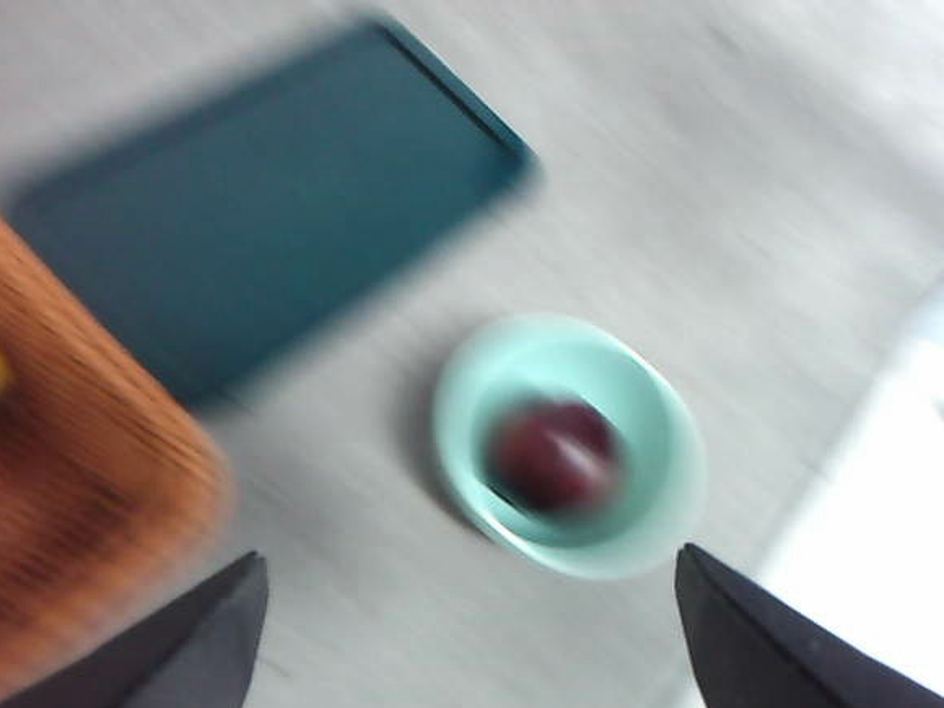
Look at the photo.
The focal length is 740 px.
With the gripper opened to 90 millimetres, will the teal bowl fit between the fingers?
nope
Would you mind estimating how wide the plum is?
62 millimetres
How much is the distance from the teal bowl near column 521, row 358 to the plum near column 554, row 448?
63 millimetres
